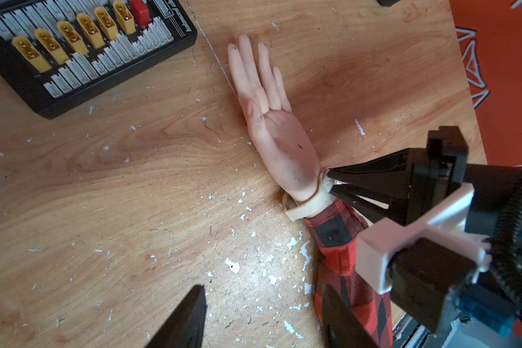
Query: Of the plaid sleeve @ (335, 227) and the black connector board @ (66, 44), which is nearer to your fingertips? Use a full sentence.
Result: The hand is nearer to either the plaid sleeve @ (335, 227) or the black connector board @ (66, 44), and that one is the plaid sleeve.
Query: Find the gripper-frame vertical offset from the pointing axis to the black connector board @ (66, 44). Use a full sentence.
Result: The up/down offset of the black connector board @ (66, 44) from the tool axis, in the gripper's own frame, is 3.9 inches up.
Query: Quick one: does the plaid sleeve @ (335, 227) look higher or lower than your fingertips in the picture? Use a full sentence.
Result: In the picture, the plaid sleeve @ (335, 227) appears higher than the fingertips.
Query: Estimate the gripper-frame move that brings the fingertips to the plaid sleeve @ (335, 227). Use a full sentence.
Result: Measured from the fingertips in the end effector's frame, the plaid sleeve @ (335, 227) lies 3.3 inches right, 2.8 inches down and 5.1 inches forward.
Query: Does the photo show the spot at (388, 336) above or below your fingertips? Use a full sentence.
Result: The spot at (388, 336) appears below the fingertips in the photo.
